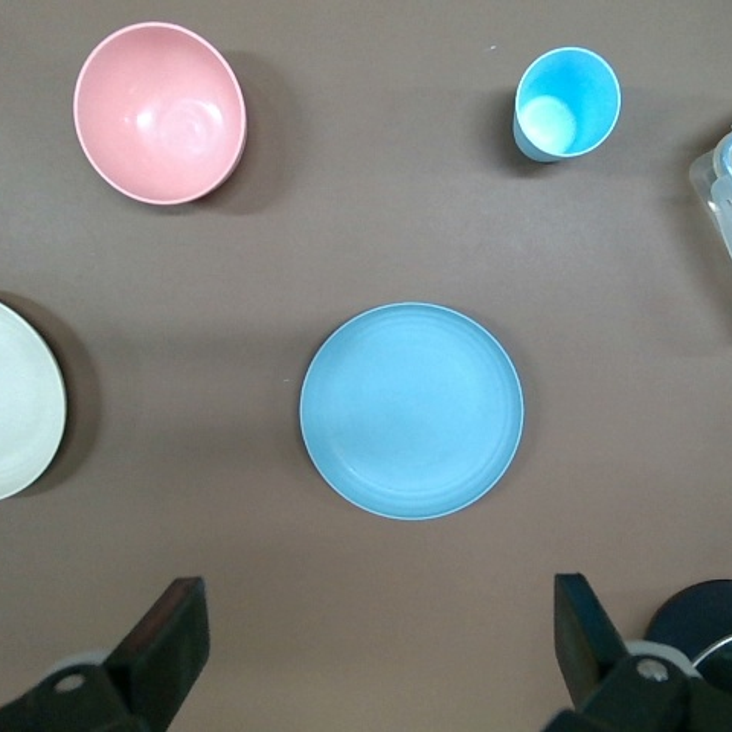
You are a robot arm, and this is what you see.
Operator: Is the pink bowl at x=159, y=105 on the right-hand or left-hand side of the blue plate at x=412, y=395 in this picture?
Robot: Left.
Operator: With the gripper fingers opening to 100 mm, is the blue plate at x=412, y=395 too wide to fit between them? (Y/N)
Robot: Y.
